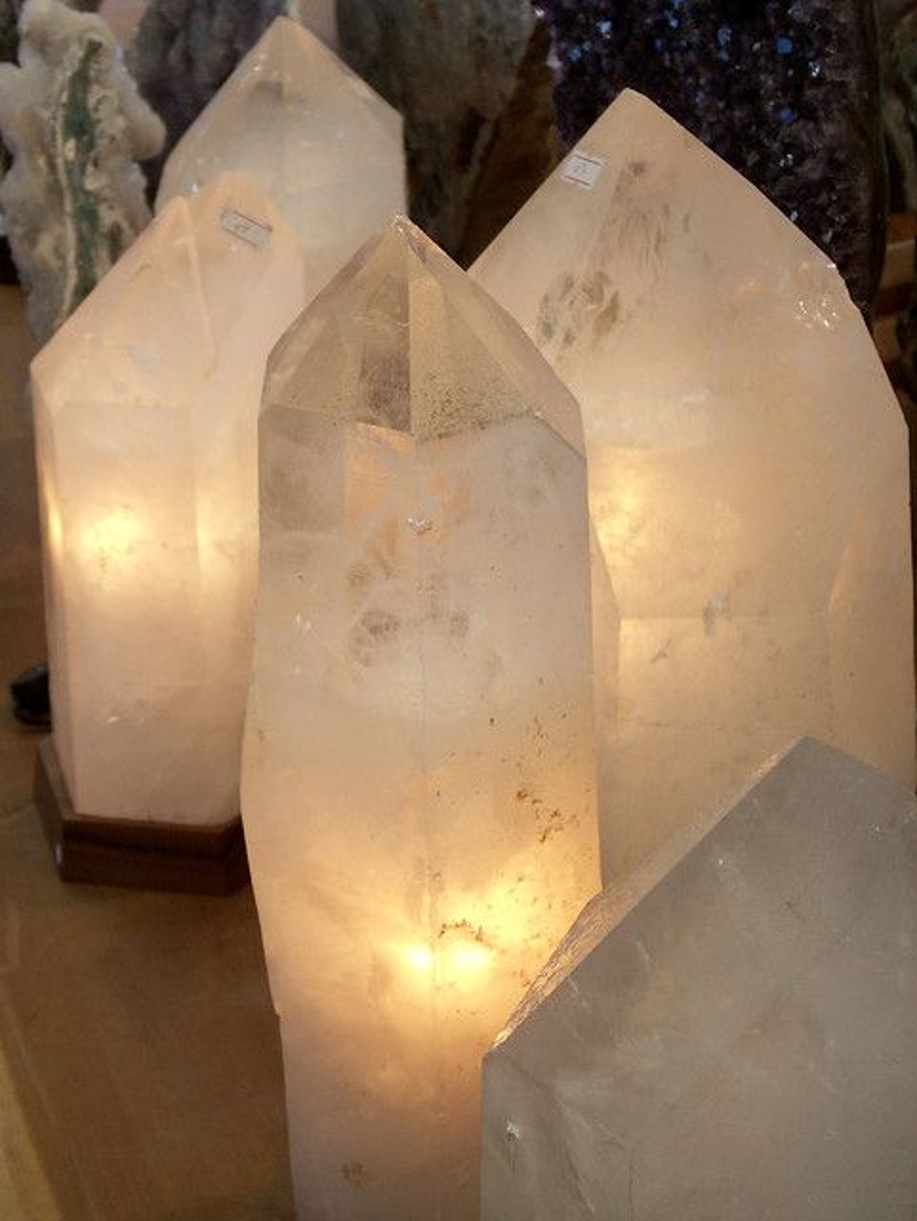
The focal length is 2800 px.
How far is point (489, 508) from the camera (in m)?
1.091
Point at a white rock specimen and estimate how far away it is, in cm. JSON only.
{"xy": [410, 718], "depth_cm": 109.7}
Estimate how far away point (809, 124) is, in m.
1.496
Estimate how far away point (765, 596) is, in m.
1.268
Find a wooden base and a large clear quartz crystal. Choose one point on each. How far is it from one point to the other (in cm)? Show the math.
Wooden base: at (136, 844), depth: about 147.3 cm
Large clear quartz crystal: at (159, 504), depth: about 140.2 cm
Difference across the image: about 17.7 cm
Depth difference = 147.3 - 140.2 = 7.1 cm
Distance = sqrt(difference across the image^2 + depth difference^2) = sqrt(17.7^2 + 7.1^2) = 19.1 cm
